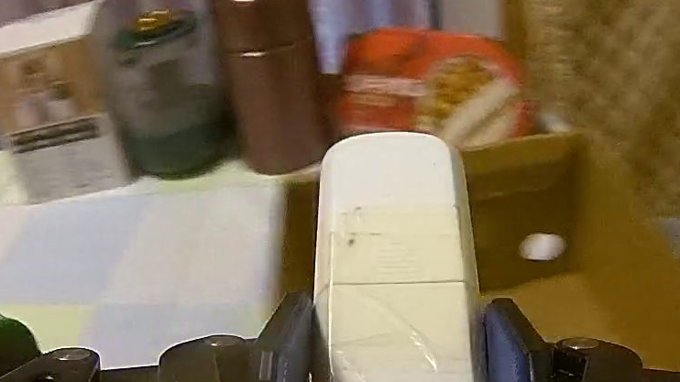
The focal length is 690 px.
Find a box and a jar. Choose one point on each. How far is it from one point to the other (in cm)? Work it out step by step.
Box: at (41, 66), depth ≈ 63.8 cm
Jar: at (169, 95), depth ≈ 68.8 cm
Gap in the image plane ≈ 13.2 cm
Depth gap = 68.8 - 63.8 = 5.0 cm
Distance = √(gap in the image plane² + depth gap²) = √(13.2² + 5.0²) = 14.1 cm
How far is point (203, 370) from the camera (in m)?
0.09
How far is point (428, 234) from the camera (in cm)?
15.1
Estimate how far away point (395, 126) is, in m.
0.70
